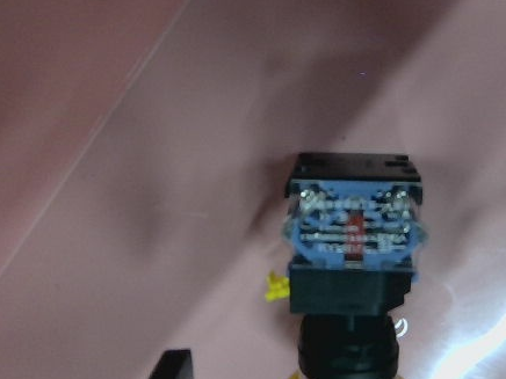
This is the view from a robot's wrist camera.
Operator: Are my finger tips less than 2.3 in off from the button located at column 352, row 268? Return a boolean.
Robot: true
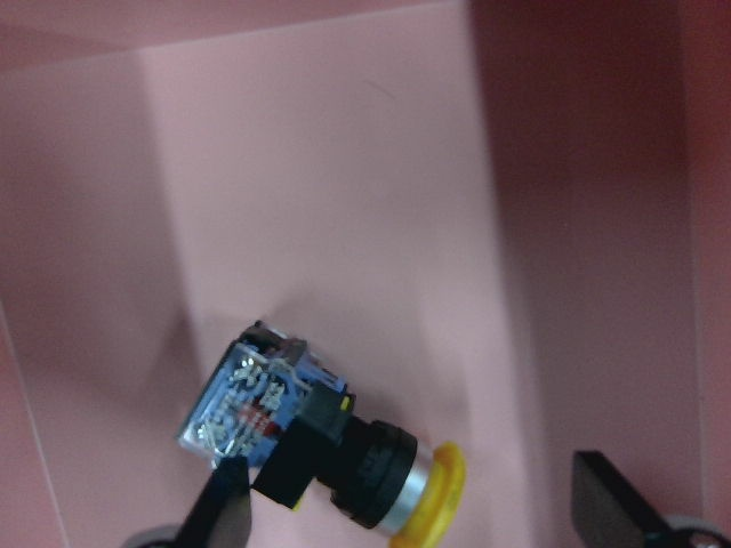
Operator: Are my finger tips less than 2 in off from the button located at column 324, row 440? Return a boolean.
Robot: true
